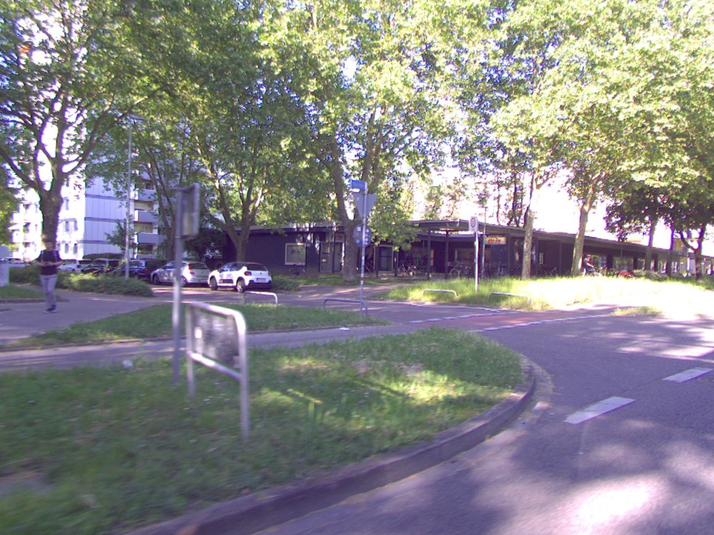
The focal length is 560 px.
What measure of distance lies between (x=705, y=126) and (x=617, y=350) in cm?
2363

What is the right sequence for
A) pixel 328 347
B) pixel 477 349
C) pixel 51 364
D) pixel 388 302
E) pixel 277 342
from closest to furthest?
pixel 51 364 → pixel 477 349 → pixel 328 347 → pixel 277 342 → pixel 388 302

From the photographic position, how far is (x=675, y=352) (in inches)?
387

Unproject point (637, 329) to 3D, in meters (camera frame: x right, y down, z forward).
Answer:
(6.28, 1.33, 13.09)

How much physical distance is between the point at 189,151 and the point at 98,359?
115ft

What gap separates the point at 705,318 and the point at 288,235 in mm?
33228

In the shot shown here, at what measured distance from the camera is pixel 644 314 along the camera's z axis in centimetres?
1724

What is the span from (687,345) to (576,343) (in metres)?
1.93

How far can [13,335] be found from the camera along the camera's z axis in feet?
31.2

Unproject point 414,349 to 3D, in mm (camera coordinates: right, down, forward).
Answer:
(803, 1130, 8044)

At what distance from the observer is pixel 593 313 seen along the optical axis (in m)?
17.4

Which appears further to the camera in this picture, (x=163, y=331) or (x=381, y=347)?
(x=163, y=331)

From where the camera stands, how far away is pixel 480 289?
72.5 feet

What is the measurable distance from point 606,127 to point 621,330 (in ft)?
77.3

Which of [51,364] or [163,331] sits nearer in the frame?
[51,364]

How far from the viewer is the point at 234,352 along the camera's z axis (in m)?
7.83

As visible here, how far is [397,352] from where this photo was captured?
8267mm

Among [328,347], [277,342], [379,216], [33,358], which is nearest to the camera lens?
[33,358]

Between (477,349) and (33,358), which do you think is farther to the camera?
(477,349)

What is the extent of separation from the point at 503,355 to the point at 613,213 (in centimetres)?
4267

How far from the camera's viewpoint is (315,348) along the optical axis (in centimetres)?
882

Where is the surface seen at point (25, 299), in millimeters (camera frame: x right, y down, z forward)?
(-9785, 901, 15924)

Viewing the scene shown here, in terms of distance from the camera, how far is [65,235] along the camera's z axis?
70.2 m
